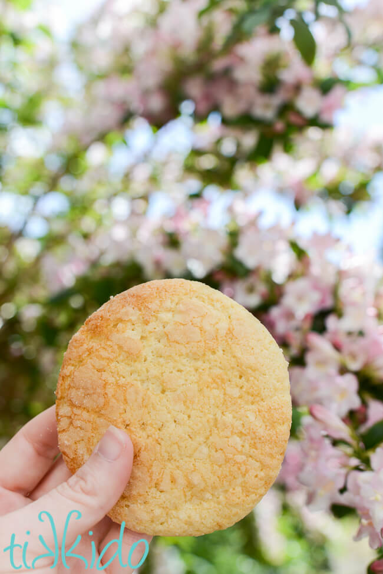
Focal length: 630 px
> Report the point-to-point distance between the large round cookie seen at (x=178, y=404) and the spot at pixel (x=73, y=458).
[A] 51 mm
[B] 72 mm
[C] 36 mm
[A] 51 mm
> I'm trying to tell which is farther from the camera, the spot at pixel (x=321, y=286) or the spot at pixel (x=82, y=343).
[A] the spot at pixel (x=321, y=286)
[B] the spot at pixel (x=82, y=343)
[A] the spot at pixel (x=321, y=286)
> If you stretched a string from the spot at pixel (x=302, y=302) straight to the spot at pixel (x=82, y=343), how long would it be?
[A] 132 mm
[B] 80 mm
[A] 132 mm
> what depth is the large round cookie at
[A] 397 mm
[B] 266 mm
[B] 266 mm
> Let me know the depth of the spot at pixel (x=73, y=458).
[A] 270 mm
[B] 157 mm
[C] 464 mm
[A] 270 mm
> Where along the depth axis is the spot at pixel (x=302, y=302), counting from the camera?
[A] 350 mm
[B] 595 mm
[A] 350 mm
